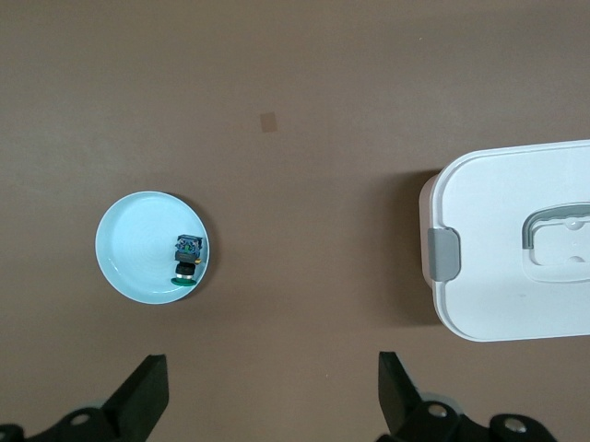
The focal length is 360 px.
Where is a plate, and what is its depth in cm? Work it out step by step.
Pixel: (133, 234)
Opposite edges: (95, 248), (208, 248)
Size in pixels = 208 - 95 = 113 px
True size ≈ 18.7 cm
Distance = focal length · true size / size in pixels = 360 · 18.7 / 113 = 59.6 cm
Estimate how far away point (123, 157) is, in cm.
57.6
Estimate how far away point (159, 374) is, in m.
0.143
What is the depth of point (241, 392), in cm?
62.0
